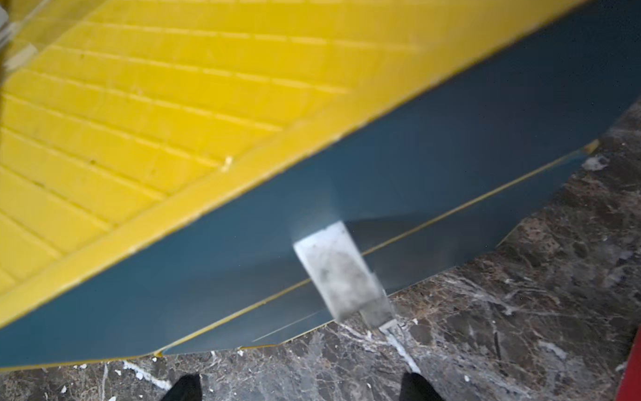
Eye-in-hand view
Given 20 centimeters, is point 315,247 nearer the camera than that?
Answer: yes
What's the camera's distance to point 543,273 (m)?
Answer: 0.24 meters
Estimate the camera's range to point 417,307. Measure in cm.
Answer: 25 centimeters
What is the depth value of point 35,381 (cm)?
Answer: 31 centimeters
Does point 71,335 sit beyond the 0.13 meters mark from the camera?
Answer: no
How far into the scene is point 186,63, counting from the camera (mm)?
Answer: 76 millimeters
